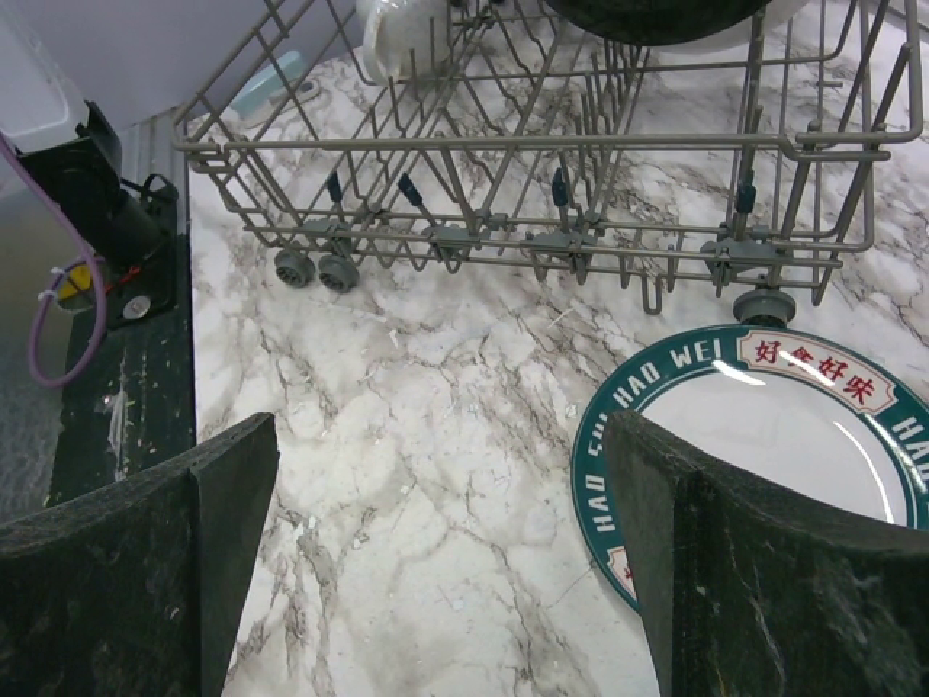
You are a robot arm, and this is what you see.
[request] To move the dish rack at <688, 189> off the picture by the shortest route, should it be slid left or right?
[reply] right
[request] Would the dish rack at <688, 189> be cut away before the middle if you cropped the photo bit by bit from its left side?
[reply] no
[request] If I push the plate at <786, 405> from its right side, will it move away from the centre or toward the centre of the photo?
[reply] toward the centre
